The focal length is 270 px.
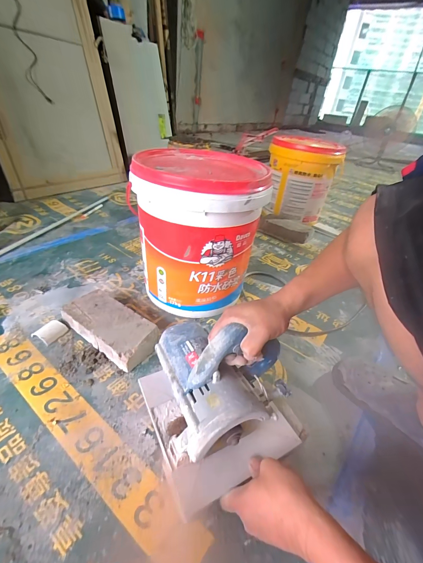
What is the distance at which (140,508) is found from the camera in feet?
1.192

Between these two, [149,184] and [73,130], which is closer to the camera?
[149,184]

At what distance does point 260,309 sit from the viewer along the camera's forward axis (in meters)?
0.365

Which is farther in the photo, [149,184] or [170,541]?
[149,184]

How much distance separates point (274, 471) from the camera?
1.026ft

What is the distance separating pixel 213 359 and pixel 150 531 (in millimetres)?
235

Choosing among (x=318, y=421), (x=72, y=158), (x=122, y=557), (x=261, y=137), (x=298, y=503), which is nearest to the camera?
(x=298, y=503)

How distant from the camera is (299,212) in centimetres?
122.1

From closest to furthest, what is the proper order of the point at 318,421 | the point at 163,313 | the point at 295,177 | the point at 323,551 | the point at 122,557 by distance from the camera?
the point at 323,551 → the point at 122,557 → the point at 318,421 → the point at 163,313 → the point at 295,177

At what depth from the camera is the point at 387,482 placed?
415 mm

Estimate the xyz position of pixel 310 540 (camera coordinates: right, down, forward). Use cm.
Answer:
(9.6, 25.1, 25.9)

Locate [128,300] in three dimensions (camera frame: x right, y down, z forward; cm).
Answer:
(-21.9, 5.0, 70.4)

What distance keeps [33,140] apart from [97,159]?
0.279 metres

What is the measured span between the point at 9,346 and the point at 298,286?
57.9 centimetres

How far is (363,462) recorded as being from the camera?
43.3cm

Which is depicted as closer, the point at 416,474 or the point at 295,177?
the point at 416,474

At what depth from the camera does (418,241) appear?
0.842 ft

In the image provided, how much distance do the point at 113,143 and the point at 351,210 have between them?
137.3cm

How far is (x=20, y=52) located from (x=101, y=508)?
55.62 inches

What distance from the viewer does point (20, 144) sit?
1.089 metres

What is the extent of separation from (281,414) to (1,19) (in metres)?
1.609

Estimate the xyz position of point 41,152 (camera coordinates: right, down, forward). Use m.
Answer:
(-0.740, -0.560, 1.163)

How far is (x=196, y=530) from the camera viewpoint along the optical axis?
353mm
